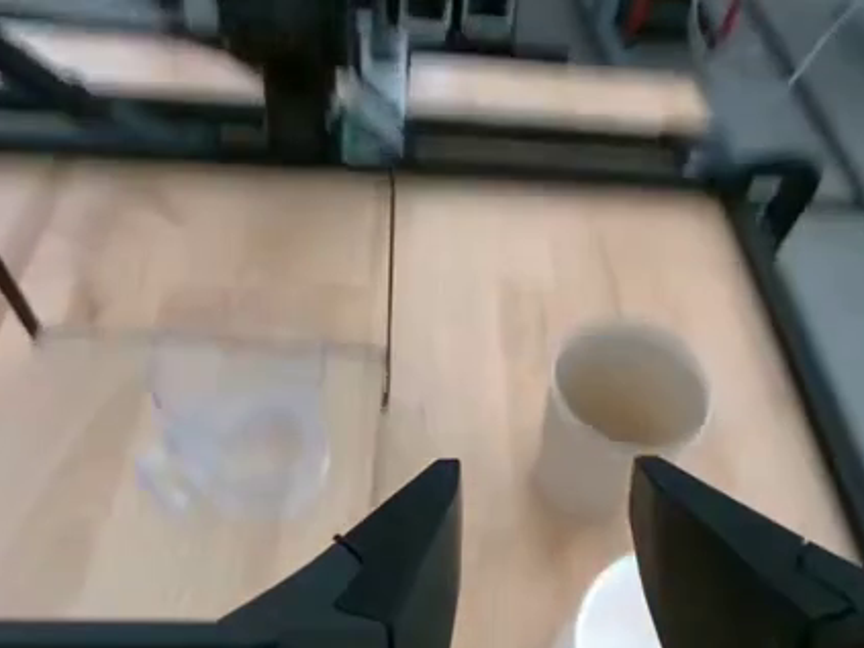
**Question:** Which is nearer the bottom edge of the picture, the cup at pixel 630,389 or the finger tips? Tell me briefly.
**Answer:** The finger tips are nearer the bottom of the picture than the cup at pixel 630,389.

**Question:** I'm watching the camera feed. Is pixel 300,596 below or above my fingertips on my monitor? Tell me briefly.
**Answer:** Pixel 300,596 appears below the fingertips in the frame.

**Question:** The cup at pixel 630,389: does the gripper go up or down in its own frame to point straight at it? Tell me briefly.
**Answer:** Move down.

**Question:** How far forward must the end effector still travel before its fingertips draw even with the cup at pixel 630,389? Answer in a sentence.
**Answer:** For the fingertips to be even with the cup at pixel 630,389, the arm must advance 227mm.

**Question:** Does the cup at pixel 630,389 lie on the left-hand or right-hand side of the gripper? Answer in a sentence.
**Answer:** Aligning the TCP with the cup at pixel 630,389 requires a shift to the right.

